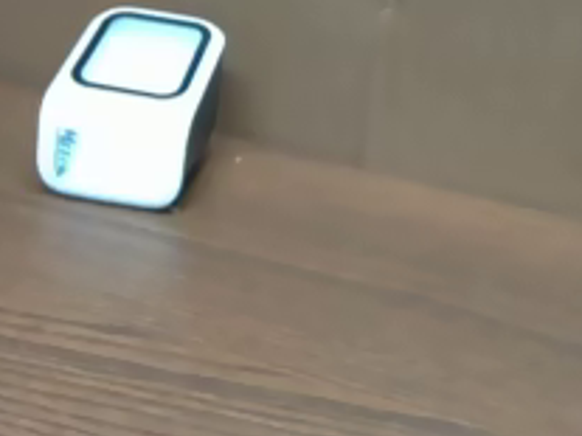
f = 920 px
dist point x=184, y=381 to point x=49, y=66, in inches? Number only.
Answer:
15.3
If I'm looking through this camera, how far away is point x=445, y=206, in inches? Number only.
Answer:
24.0
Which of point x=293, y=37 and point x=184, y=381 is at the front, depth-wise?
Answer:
point x=184, y=381
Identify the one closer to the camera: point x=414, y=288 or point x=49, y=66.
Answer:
point x=414, y=288
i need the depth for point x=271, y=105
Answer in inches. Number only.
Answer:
26.3
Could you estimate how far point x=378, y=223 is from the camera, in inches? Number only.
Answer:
22.7
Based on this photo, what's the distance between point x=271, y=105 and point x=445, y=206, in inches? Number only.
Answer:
6.0
